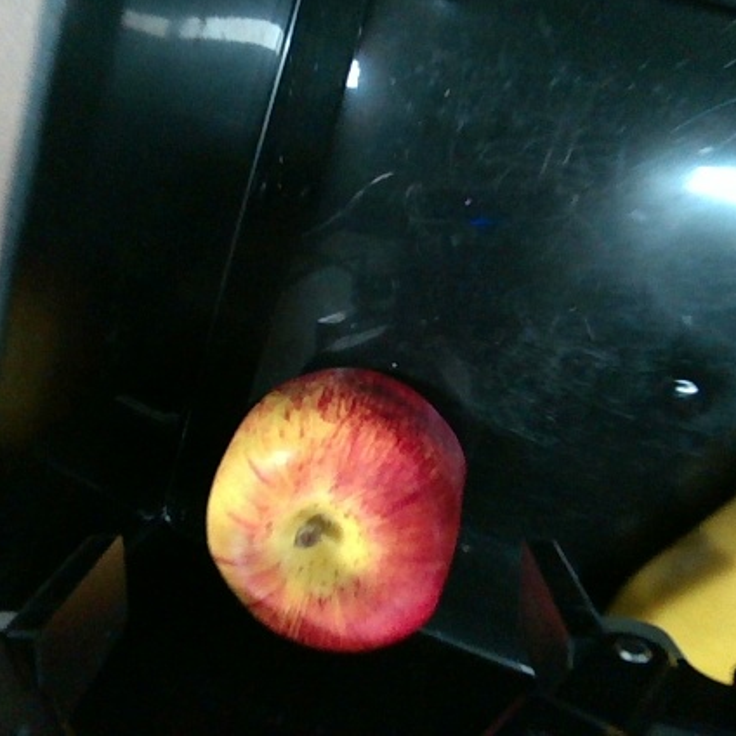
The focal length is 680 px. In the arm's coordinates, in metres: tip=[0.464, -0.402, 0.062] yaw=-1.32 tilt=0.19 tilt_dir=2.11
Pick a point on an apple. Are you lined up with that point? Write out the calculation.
Apple: at (337, 485)
Going straight down, the gripper lands at: (323, 578)
Gap right in the image ~ 0.004 m
Gap up in the image ~ 0.024 m
Image right, in the arm's axes = (cos(yaw), sin(yaw)) = (cos(-1.32), sin(-1.32)) = (0.248, -0.969)
Image up, in the arm's axes = (-sin(yaw), cos(yaw)) = (0.969, 0.248)
Move = gap right * image right + gap up * image up = 0.004 * (0.248, -0.969) + 0.024 * (0.969, 0.248) = (0.024, 0.002) m
Goal = tip + move = (0.464, -0.402) + (0.024, 0.002) = (0.488, -0.400) m
Length of the move = sqrt(0.024**2 + 0.002**2) = 0.024 m
Lined up (within 0.02 m)? 0.024 >= 0.02, so no
